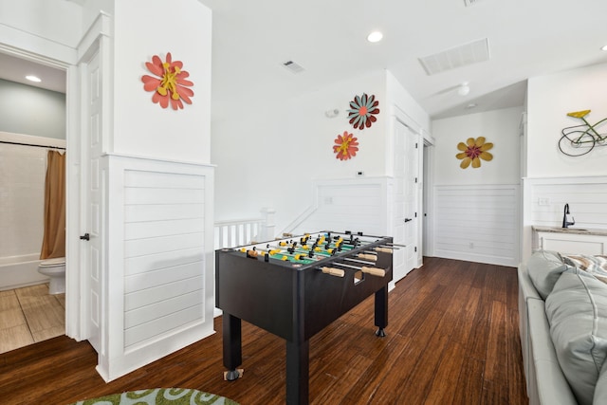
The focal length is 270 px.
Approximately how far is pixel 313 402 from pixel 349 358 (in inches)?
19.9

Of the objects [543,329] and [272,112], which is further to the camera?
[272,112]

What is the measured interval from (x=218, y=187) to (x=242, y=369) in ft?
13.6

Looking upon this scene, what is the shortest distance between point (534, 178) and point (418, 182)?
1.47 m

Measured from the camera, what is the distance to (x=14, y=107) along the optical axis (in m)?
3.34

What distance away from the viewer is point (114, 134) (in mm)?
1723

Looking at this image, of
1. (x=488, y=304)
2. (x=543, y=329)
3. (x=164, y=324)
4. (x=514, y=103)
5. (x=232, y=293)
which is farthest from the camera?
(x=514, y=103)

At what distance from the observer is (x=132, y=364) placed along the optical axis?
180cm

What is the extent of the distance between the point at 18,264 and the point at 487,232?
701 centimetres

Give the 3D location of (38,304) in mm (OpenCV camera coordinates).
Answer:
(-2806, 1084, 2812)

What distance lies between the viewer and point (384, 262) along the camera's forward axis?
2135 millimetres

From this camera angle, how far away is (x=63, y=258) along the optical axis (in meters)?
3.37

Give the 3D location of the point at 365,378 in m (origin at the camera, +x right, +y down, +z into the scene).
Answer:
(0.41, 1.16, 1.75)

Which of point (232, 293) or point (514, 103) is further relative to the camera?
point (514, 103)

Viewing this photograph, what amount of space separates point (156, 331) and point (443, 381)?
201cm

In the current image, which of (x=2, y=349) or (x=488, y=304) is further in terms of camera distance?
(x=488, y=304)

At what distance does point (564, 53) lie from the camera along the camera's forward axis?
288 cm

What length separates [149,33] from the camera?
73.2 inches

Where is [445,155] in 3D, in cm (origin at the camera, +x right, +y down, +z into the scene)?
(276, -92, 518)

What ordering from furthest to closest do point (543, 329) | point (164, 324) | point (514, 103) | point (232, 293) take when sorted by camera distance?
point (514, 103) > point (164, 324) > point (232, 293) > point (543, 329)

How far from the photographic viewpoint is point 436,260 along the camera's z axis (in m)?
5.00

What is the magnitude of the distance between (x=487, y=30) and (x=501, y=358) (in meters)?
2.83

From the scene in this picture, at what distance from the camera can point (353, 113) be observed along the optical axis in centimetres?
350
